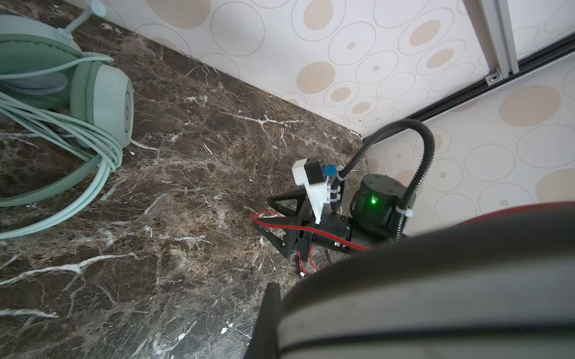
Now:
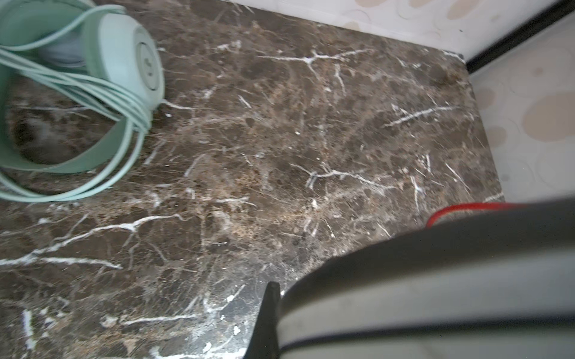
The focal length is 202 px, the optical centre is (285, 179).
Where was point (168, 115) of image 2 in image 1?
[132, 153]
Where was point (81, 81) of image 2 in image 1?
[61, 120]
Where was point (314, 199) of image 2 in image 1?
[261, 237]
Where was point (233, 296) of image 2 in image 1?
[184, 334]
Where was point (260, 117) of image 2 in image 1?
[220, 164]
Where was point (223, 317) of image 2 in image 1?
[172, 357]
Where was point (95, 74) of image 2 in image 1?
[81, 117]
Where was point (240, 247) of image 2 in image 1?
[195, 284]
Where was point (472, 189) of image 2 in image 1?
hidden
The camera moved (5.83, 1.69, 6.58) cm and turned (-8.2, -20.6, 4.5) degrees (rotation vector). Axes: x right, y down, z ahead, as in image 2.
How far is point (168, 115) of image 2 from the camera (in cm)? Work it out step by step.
In image 1: (132, 153)
Lens distortion: small
Corrected for the turn = (132, 153) rotated by (8.2, 20.6, -4.5) degrees = (221, 138)
Disparity in x = 221 - 168 = 53 px
Pixels from centre = 221 - 285 = -64 px
Depth = (focal length × move right - pixels from centre × move ahead) / disparity = (202 × 5.83 - (-64) × 6.58) / 53 = (1177.66 - (-421.12)) / 53 = 1598.78 / 53 = 30.2 cm
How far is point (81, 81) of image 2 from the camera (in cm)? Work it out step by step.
In image 1: (61, 120)
Lens distortion: small, but non-square pixels can throw off triangulation
Depth ≈ 20.9 cm
